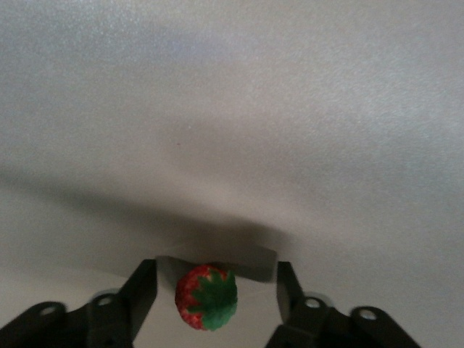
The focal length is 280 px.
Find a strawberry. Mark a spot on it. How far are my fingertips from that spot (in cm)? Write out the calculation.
Where the fingertips would meet: at (216, 283), depth ≈ 16.4 cm
Strawberry: at (206, 296), depth ≈ 14.1 cm
Forward = object depth - fingertip depth = 14.1 - 16.4 = -2.3 cm
Right of the fingertips ≈ -0.3 cm
Down from the fingertips ≈ -0.2 cm
Distance = √(forward² + right² + down²) = √((-2.3)² + (-0.3)² + (-0.2)²) = 2.3 cm
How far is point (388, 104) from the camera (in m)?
0.13
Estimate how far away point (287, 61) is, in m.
0.12
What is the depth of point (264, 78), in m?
0.12
